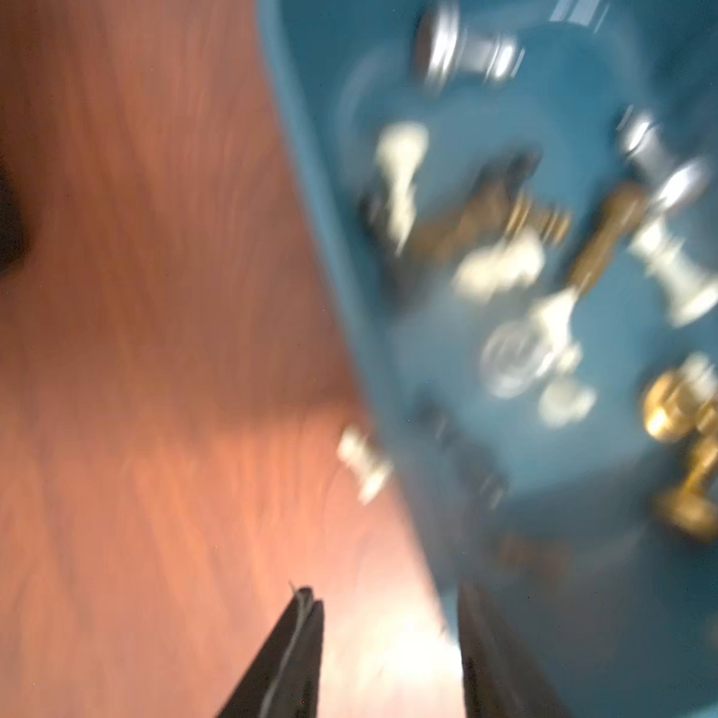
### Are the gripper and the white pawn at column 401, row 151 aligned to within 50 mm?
No.

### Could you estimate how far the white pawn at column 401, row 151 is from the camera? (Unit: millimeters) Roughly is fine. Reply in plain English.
The camera is 163 mm from the white pawn at column 401, row 151.

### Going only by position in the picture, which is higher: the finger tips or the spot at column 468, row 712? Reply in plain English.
The finger tips are higher in the picture.

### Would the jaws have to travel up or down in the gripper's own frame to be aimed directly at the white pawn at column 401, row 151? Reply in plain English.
For pointing at the white pawn at column 401, row 151, the required vertical shift in the gripper's frame is up.

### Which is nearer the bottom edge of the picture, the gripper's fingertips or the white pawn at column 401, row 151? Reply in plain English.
The gripper's fingertips are nearer the bottom of the picture than the white pawn at column 401, row 151.

